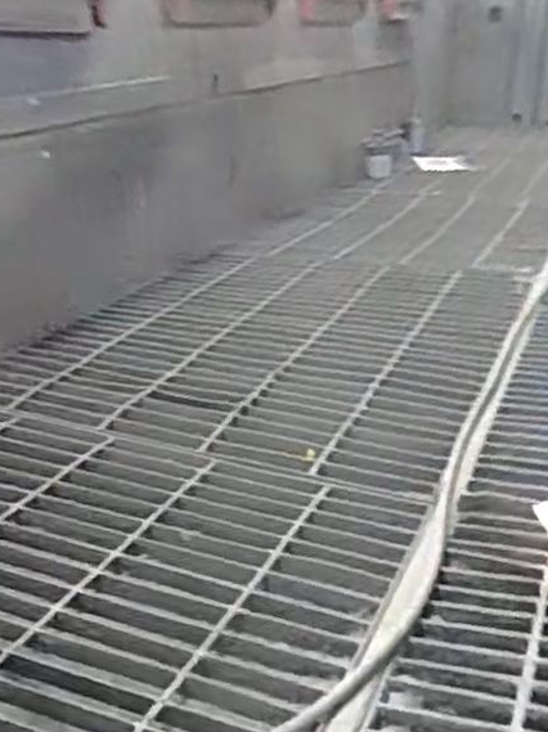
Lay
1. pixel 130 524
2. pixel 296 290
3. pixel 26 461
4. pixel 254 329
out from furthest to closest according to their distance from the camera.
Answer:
1. pixel 296 290
2. pixel 254 329
3. pixel 26 461
4. pixel 130 524

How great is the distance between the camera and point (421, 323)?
6.373 feet

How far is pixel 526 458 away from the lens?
1.335m

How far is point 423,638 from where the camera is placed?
96.2cm

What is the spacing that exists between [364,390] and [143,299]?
678 mm

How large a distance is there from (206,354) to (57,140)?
1.670ft

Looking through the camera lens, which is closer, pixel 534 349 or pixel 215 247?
pixel 534 349

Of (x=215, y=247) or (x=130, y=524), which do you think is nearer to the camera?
(x=130, y=524)

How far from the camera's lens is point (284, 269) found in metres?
2.355

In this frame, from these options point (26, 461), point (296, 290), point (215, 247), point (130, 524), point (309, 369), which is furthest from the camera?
point (215, 247)

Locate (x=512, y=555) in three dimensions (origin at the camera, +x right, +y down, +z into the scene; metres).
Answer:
(0.310, 0.246, 1.134)

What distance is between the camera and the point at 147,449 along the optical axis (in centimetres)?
137.7

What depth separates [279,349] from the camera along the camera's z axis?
1783 millimetres

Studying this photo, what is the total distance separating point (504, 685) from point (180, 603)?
37.6 centimetres

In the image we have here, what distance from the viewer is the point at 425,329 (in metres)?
1.903

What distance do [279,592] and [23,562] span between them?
32.9 centimetres

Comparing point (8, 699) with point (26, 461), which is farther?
point (26, 461)

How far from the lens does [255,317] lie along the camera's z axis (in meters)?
2.018

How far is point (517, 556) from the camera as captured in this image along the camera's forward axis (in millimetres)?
1128

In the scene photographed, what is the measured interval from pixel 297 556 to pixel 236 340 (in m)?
0.804

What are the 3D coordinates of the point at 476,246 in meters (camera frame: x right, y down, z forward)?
(0.646, -0.377, 2.901)

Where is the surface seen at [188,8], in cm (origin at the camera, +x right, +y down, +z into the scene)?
(-20.2, -82.6, 213.4)

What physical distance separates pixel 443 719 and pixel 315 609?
0.228 metres
